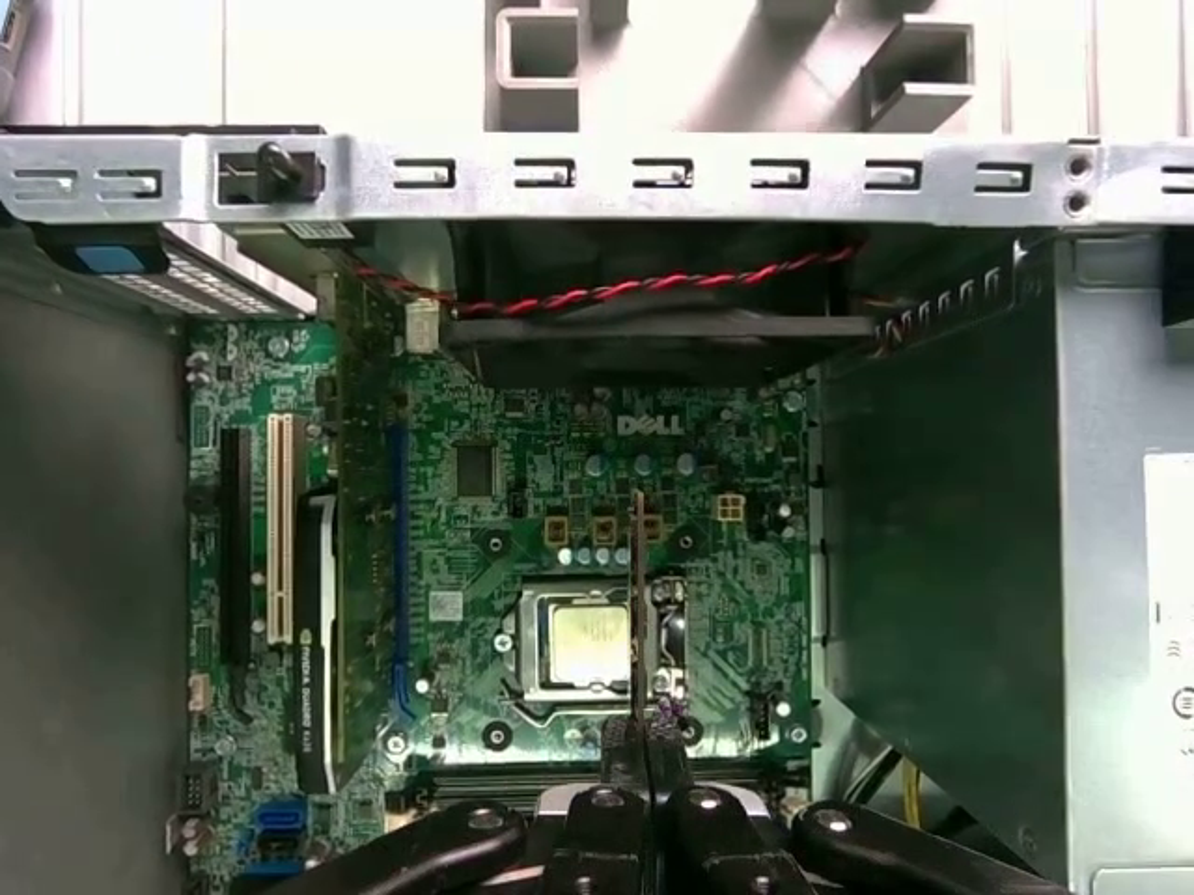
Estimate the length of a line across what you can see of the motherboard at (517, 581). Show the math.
True size ~ 24.2 cm
Endpoints: (191, 588), (807, 576)
Size in pixels = sqrt((807 - 191)**2 + (588 - 576)**2) = 616 px
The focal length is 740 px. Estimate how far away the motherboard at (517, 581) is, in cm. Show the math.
Distance from the camera = focal length * true size / size in pixels = 740 * 24.2 / 616 = 29.1 cm
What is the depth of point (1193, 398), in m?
0.155
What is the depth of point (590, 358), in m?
0.196
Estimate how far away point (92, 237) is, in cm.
15.4
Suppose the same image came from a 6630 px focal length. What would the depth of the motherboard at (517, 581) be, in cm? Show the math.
Distance from the camera = focal length * true size / size in pixels = 6630 * 24.2 / 616 = 260.5 cm
